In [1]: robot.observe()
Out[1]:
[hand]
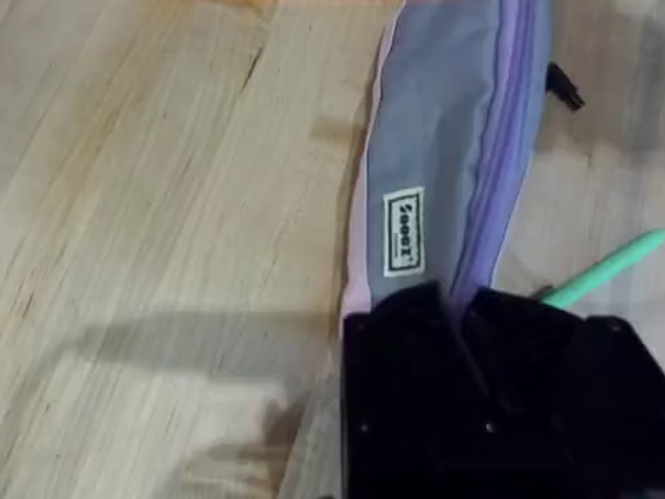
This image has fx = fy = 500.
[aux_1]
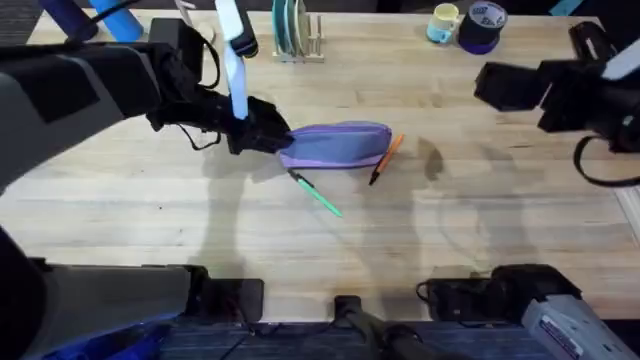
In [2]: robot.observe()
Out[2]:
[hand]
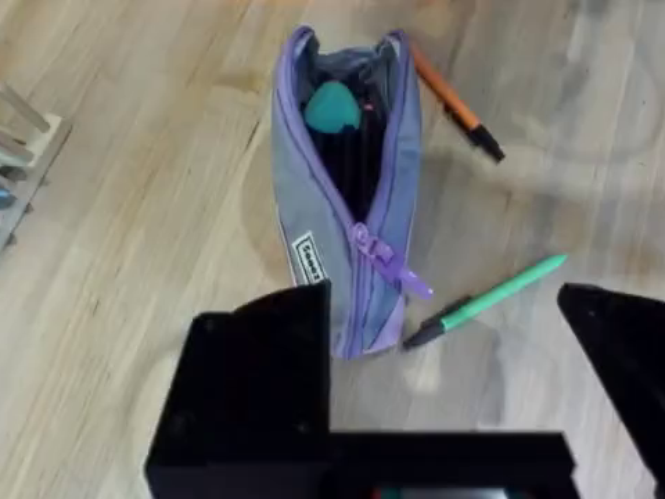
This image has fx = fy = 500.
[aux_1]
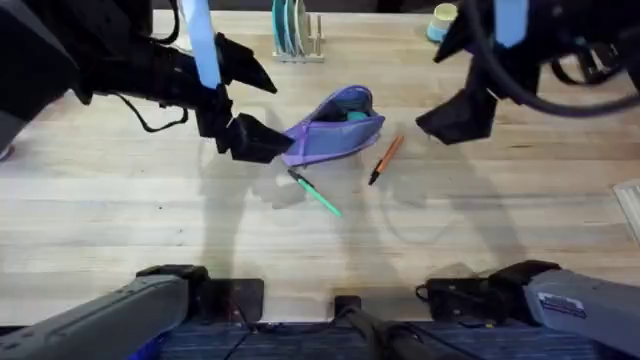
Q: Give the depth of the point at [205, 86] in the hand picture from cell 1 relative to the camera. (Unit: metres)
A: It's roughly 0.288 metres from the lens.
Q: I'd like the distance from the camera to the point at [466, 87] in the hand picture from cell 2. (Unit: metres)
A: The depth is 0.426 metres.
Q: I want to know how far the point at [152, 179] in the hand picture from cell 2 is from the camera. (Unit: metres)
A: 0.390 metres from the camera.
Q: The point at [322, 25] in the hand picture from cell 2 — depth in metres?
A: I'd say 0.433 metres.
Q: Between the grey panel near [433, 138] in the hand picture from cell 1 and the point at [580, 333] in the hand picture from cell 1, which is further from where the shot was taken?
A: My answer is the grey panel near [433, 138] in the hand picture from cell 1.
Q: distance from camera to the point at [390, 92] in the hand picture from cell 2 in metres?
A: Looks like 0.349 metres.
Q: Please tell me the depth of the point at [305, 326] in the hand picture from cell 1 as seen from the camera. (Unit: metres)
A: I'd estimate 0.263 metres.
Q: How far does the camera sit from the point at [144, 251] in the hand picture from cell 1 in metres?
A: It's roughly 0.261 metres from the lens.
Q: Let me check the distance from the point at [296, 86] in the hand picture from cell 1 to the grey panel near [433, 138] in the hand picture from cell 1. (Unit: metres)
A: Just about 0.120 metres.
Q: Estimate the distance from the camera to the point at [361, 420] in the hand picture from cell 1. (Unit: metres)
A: Approximately 0.125 metres.
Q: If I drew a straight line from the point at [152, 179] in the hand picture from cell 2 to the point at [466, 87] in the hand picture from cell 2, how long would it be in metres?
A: Close to 0.266 metres.
